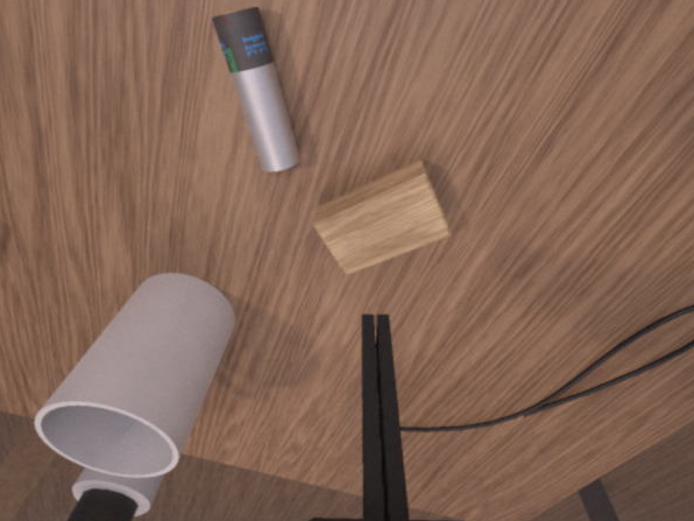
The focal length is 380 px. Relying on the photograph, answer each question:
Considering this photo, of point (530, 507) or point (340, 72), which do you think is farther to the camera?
point (530, 507)

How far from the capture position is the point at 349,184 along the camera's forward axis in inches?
8.60

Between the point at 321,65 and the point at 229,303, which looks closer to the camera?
the point at 321,65

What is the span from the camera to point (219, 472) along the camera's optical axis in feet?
6.56

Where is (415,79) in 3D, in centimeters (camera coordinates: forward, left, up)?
(18.4, -3.3, 8.9)

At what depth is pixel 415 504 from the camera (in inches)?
17.61

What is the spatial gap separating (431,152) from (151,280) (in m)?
0.20

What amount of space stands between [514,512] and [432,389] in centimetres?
25.2

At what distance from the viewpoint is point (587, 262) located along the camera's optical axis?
24.0 centimetres

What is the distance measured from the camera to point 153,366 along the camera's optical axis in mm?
206

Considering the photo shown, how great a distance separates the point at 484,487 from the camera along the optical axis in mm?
415

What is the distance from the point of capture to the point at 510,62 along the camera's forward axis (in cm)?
17.8

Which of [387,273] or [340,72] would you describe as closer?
[340,72]

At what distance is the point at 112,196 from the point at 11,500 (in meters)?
1.43

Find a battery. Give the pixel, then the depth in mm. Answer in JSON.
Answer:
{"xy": [257, 86], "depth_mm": 171}

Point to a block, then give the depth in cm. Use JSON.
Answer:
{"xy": [382, 219], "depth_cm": 20.4}

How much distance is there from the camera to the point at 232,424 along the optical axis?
372 mm

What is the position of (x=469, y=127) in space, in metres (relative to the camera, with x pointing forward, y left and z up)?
(0.196, -0.064, 0.069)

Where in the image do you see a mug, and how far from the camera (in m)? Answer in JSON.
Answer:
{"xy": [141, 380], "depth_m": 0.198}

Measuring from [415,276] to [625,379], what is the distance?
0.635 feet
